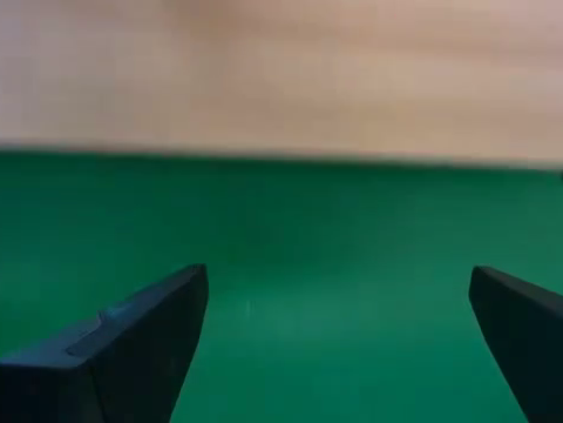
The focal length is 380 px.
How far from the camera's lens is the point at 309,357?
0.738 feet

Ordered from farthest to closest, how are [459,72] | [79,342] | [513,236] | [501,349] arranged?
1. [513,236]
2. [459,72]
3. [501,349]
4. [79,342]

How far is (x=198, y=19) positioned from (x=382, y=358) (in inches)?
8.32

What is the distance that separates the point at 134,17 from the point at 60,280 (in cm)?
14.3

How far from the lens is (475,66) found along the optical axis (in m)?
0.189

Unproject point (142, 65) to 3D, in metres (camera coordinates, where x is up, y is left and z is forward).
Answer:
(0.066, 0.062, 0.176)

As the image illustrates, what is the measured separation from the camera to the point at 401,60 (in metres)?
0.185

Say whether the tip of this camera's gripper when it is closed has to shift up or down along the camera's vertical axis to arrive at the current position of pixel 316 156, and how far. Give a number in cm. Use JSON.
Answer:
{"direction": "up", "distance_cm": 4.7}

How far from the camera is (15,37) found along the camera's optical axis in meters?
0.172

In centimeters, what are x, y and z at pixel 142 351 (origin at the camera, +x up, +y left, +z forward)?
(-2.6, 2.6, 7.2)

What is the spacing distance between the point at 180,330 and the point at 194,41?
0.139 metres

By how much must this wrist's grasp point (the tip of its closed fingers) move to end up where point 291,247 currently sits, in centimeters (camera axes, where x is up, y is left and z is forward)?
(-0.1, 1.1, 11.8)

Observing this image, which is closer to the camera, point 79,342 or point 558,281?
point 79,342

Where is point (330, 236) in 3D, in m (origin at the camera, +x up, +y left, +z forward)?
(-0.015, -0.030, 0.229)

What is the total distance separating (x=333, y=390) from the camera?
225mm

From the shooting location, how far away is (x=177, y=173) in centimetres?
22.3

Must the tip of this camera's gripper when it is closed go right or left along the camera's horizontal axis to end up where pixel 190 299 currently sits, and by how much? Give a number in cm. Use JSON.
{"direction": "left", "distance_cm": 3.9}

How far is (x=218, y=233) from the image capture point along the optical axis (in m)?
0.224

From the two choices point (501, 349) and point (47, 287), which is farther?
point (47, 287)

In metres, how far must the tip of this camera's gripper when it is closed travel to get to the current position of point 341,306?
0.126

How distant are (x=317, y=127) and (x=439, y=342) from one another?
156mm

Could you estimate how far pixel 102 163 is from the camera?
21.9 centimetres

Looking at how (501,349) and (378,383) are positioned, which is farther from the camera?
(378,383)

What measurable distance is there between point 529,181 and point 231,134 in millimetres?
198

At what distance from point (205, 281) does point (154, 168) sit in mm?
135

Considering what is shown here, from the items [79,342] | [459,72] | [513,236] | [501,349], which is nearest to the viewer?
[79,342]

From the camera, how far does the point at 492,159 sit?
18.9 cm
